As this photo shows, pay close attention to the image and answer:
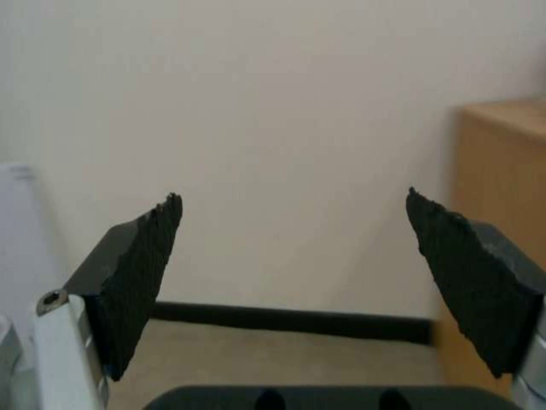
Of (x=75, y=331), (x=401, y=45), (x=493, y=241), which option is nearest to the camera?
(x=75, y=331)

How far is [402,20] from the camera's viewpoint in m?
0.503

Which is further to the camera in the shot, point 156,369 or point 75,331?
point 156,369

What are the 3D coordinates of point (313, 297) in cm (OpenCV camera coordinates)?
(10.4, 18.4, 74.6)

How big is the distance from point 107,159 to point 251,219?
1.444 ft

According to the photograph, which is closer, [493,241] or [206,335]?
[493,241]

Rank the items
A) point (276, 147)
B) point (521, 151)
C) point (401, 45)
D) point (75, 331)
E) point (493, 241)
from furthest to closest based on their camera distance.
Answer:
point (276, 147), point (401, 45), point (521, 151), point (493, 241), point (75, 331)

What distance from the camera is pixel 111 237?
3.58 inches

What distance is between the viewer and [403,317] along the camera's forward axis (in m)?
0.689

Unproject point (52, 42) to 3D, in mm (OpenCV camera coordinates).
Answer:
(-574, -317, 711)

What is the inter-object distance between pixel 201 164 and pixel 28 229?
537 mm

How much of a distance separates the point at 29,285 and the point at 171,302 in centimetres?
38.6

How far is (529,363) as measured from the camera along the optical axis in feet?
0.242

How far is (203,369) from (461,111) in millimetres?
735

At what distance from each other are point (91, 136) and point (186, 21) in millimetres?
396

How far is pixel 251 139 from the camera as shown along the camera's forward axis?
652mm

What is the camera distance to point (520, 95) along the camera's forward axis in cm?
49.2

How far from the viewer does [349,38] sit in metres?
0.535

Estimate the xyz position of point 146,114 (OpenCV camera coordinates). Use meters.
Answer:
(-0.327, -0.176, 0.706)

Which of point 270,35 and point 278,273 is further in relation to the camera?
point 278,273

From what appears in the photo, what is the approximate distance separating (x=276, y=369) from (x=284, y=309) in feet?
0.415

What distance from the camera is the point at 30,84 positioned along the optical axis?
2.538ft

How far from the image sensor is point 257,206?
705 mm
